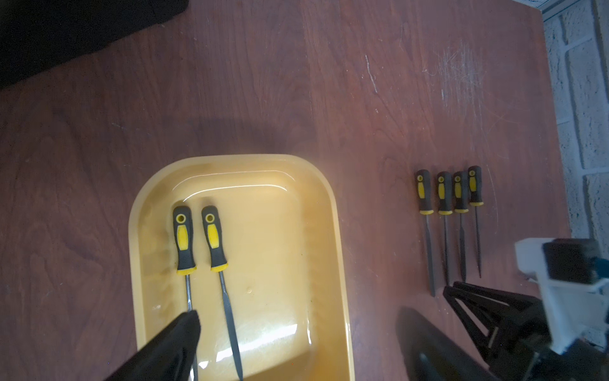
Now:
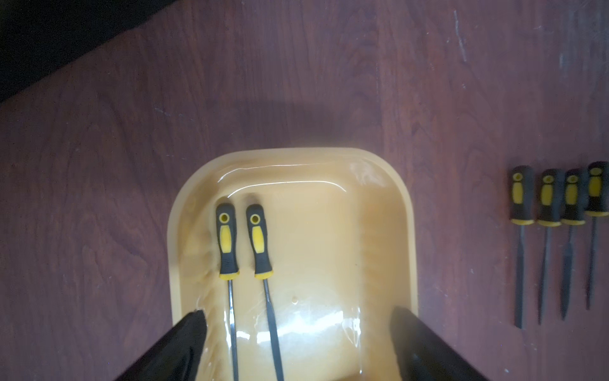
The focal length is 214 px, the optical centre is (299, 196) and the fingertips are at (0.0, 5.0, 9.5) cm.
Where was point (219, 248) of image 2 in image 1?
[177, 246]
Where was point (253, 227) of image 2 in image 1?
[208, 225]
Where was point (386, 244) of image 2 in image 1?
[322, 232]
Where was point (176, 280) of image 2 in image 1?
[138, 279]
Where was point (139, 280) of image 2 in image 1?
[93, 284]
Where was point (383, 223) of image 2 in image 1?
[318, 216]
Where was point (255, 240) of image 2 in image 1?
[210, 236]
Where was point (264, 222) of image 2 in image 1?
[218, 220]
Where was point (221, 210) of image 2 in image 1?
[177, 211]
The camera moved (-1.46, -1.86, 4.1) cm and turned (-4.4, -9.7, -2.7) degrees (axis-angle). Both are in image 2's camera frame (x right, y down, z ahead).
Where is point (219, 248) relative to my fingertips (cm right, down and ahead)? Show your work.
Same point in image 1: (177, 246)
Lens distortion: small
Without the rotation = (177, 246) rotated by (4.4, 9.7, 2.7) degrees = (221, 221)
Shift in y = 221 − 248 = -27 px
Pixels from centre = 221 − 196 = 25 px
Depth = (focal length × move down − pixels from centre × move ahead) ÷ shift = (214 × (-1.86) − 25 × 4.1) ÷ (-27) = (-398.04 − 102.5) ÷ (-27) = -500.54 ÷ (-27) = 18.5 cm
Right of the camera ≈ -6.9 cm
Down from the camera ≈ 4.2 cm
Offset = (right, down, depth) − fingertips = (-6.9, 4.2, 18.5) − (0.0, 5.0, 9.5) = (-6.9, -0.8, 9.0) cm
Would closing now pinch that exact spot? no
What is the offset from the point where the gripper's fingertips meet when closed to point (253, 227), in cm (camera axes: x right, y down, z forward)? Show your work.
Same point in image 1: (208, 225)
Lens distortion: small
Without the rotation = (208, 225) rotated by (4.4, 9.7, 2.7) degrees = (248, 204)
Shift in y = 204 − 227 = -23 px
Pixels from centre = 204 − 196 = 8 px
Depth = (focal length × move down − pixels from centre × move ahead) ÷ shift = (214 × (-1.86) − 8 × 4.1) ÷ (-23) = (-398.04 − 32.8) ÷ (-23) = -430.84 ÷ (-23) = 18.7 cm
Right of the camera ≈ -4.1 cm
Down from the camera ≈ 2.5 cm
Offset = (right, down, depth) − fingertips = (-4.1, 2.5, 18.7) − (0.0, 5.0, 9.5) = (-4.1, -2.5, 9.2) cm
Would closing now pinch that exact spot? no
